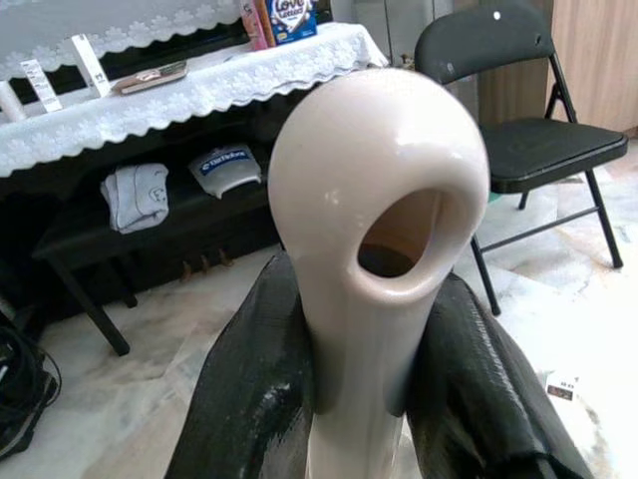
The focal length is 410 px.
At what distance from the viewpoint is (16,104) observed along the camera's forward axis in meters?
1.027

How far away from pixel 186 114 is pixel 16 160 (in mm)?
425

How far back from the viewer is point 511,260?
125.1 centimetres

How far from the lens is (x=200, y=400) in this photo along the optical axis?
0.061 meters

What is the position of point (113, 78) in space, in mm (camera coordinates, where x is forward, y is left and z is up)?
(1195, 623, 464)

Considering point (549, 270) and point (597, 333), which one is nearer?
point (597, 333)

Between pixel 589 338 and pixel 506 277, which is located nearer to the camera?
pixel 589 338

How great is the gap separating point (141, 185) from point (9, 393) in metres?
0.632

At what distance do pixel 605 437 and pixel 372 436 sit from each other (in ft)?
3.218

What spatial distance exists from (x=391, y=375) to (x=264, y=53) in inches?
44.49

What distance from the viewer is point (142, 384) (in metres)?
1.161

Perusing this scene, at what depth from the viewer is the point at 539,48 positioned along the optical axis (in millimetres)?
1132

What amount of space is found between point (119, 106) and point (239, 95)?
299 mm

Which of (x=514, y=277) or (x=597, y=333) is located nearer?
(x=597, y=333)

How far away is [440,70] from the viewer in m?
1.088

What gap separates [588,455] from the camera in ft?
2.582

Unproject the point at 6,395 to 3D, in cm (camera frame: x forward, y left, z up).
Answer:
(103.0, 81.0, -41.0)

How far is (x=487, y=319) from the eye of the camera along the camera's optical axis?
0.229 ft

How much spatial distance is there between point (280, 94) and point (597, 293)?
100.8 cm

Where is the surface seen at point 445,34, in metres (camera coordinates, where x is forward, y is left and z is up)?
(1.094, -0.329, 0.543)

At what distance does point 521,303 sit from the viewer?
110.9cm
